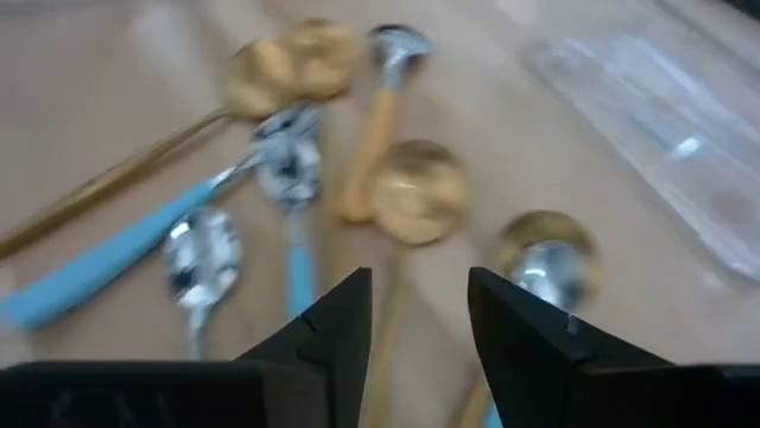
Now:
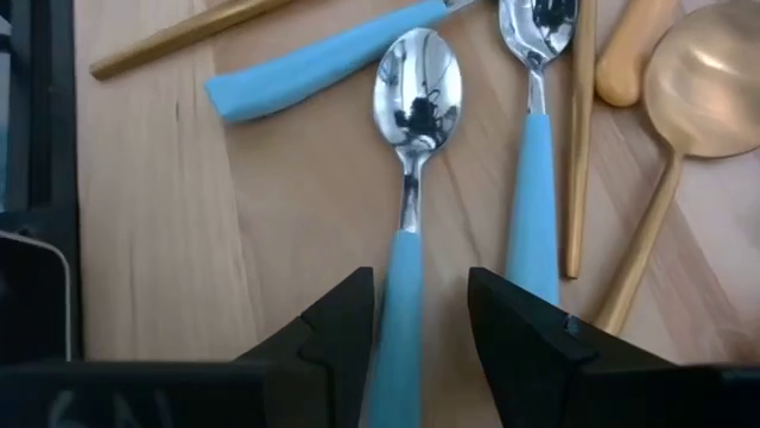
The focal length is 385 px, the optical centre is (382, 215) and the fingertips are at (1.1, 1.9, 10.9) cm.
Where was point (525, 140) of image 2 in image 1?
[289, 264]
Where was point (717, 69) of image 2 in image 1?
[409, 189]
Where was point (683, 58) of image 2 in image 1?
[388, 185]
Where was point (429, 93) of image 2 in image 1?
[206, 256]
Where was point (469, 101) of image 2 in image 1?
[249, 248]
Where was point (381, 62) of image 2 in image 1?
[165, 240]
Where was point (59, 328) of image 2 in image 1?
out of view
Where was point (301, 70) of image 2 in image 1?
[88, 268]
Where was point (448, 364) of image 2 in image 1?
out of view
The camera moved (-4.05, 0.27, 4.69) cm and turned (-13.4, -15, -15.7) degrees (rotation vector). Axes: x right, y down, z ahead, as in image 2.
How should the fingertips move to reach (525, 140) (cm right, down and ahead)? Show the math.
Match in image 1: (289, 264)
Lens distortion: small
Corrected for the turn = (289, 264) rotated by (13.4, 15, 15.7) degrees = (393, 161)
Shift in x = 393 - 525 = -132 px
Pixels from centre = 393 - 382 = 11 px
Depth = (focal length * move right - pixels from centre * move ahead) / shift = (385 * (-4.05) - 11 * 4.69) / (-132) = (-1559.25 - 51.59) / (-132) = -1610.84 / (-132) = 12.2 cm
Right of the camera = (x - centre x) * depth / focal length = (525 - 382) * 12.2 / 385 = 4.5 cm
Down from the camera = (y - centre y) * depth / focal length = (140 - 215) * 12.2 / 385 = -2.4 cm
Offset = (right, down, depth) - fingertips = (4.5, -2.4, 12.2) - (1.1, 1.9, 10.9) = (3.4, -4.3, 1.3) cm
Is that point where the fingertips would close? no
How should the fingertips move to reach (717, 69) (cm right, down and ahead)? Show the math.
Match in image 1: (409, 189)
Lens distortion: small
Corrected for the turn = (409, 189) rotated by (13.4, 15, 15.7) degrees = (537, 116)
Shift in x = 537 - 717 = -180 px
Pixels from centre = 537 - 382 = 155 px
Depth = (focal length * move right - pixels from centre * move ahead) / shift = (385 * (-4.05) - 155 * 4.69) / (-180) = (-1559.25 - 726.95) / (-180) = -2286.2 / (-180) = 12.7 cm
Right of the camera: about 11.2 cm
Down from the camera: about -4.9 cm
Offset = (right, down, depth) - fingertips = (11.2, -4.9, 12.7) - (1.1, 1.9, 10.9) = (10.1, -6.8, 1.8) cm
Is that point where the fingertips would close? no
